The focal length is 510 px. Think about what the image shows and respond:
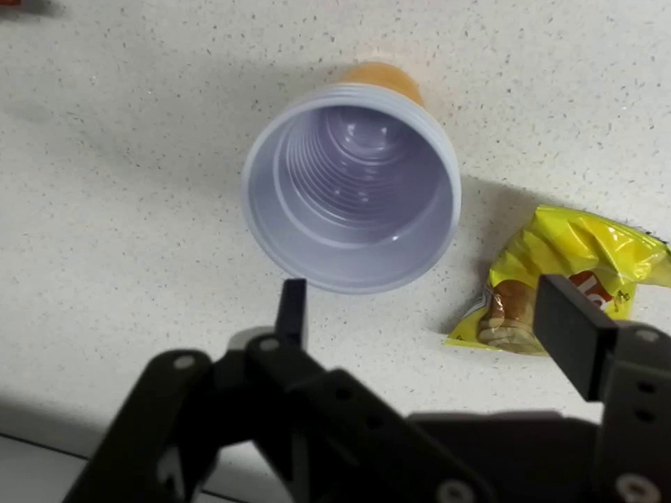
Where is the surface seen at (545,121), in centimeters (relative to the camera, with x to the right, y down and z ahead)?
(12.6, -7.8, 31.0)

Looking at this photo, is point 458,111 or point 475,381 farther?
point 475,381

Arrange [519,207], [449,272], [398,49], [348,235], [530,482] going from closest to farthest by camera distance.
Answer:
[530,482] < [348,235] < [398,49] < [519,207] < [449,272]

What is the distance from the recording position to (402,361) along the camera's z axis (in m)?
0.424

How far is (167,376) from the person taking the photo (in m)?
0.106

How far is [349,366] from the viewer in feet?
1.432

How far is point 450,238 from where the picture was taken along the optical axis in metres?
0.225

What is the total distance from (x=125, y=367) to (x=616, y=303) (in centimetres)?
41.8

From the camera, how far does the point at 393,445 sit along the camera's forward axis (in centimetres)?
8.0

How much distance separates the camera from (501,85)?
0.304 metres

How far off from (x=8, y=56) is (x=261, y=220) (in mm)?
250

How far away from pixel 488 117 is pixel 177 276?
267 millimetres

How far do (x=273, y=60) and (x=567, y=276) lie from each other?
8.71 inches

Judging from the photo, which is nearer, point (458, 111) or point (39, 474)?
point (458, 111)

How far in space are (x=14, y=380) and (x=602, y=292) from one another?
55.3cm

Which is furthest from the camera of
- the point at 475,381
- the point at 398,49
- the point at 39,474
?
the point at 39,474

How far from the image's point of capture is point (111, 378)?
50.1 cm

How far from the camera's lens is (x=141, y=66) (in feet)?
1.101

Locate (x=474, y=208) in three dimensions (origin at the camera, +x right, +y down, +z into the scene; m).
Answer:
(0.094, -0.029, 0.346)

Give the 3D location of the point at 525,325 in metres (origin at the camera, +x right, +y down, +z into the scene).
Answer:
(0.124, 0.048, 0.335)

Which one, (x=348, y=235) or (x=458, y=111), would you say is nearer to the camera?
(x=348, y=235)

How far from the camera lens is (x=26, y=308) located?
1.547ft

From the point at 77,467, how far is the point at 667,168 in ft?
2.079
